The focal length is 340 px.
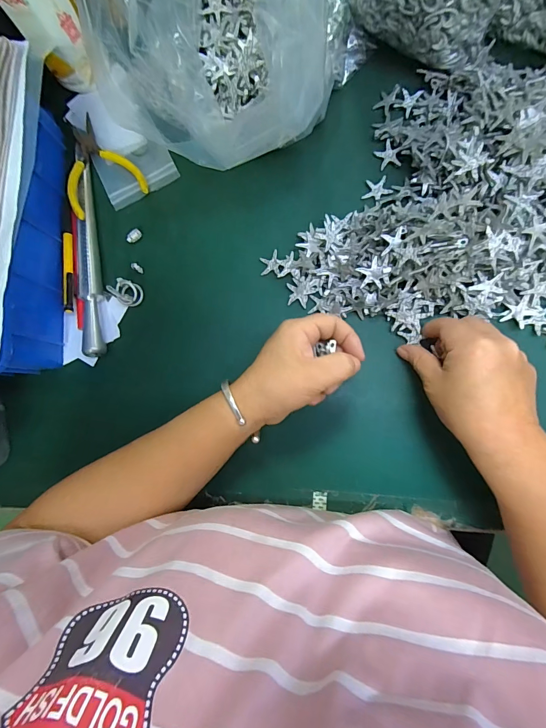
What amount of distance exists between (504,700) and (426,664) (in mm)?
31

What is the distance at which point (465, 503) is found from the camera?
302 mm

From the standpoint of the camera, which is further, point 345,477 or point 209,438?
point 345,477

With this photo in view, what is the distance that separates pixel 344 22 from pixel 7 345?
43.8 centimetres

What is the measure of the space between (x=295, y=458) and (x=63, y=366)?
261mm

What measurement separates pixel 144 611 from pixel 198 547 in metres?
0.044

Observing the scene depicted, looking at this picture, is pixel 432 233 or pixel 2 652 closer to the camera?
pixel 2 652

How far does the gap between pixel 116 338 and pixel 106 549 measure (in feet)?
0.708

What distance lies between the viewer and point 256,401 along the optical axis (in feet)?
0.822

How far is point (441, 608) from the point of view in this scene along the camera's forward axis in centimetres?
18.3

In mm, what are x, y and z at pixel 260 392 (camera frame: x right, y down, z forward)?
(-9, 21, 249)

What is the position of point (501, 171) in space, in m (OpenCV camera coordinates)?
(0.197, -0.166, 0.295)

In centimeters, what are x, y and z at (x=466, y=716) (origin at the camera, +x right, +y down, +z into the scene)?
(8.0, 14.5, 14.1)

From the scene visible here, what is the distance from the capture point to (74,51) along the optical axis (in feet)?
1.112

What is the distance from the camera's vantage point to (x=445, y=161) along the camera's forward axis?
317 millimetres

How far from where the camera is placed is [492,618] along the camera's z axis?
173mm

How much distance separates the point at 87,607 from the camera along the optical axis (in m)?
0.166

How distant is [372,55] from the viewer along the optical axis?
35.9 centimetres

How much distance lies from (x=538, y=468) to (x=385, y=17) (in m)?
0.411

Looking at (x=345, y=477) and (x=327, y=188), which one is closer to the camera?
(x=345, y=477)

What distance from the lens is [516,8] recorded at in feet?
1.033

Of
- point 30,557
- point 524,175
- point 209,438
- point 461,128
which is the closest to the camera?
point 30,557

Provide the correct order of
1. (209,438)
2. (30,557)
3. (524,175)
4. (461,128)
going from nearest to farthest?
1. (30,557)
2. (209,438)
3. (524,175)
4. (461,128)
